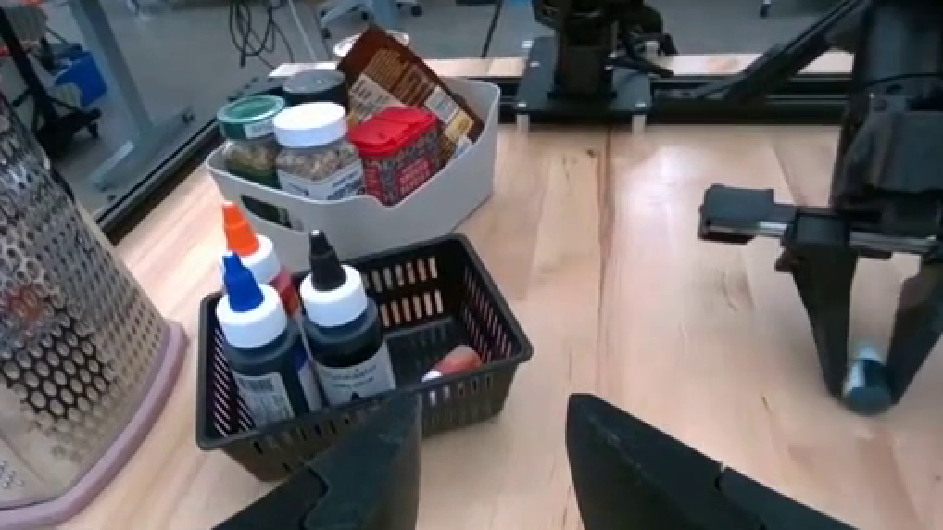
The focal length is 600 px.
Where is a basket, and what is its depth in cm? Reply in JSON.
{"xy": [430, 286], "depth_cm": 36.6}
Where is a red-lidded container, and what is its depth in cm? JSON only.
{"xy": [393, 138], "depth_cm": 39.9}
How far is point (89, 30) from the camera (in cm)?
239.3
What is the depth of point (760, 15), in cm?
332.1
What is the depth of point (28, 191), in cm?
28.2
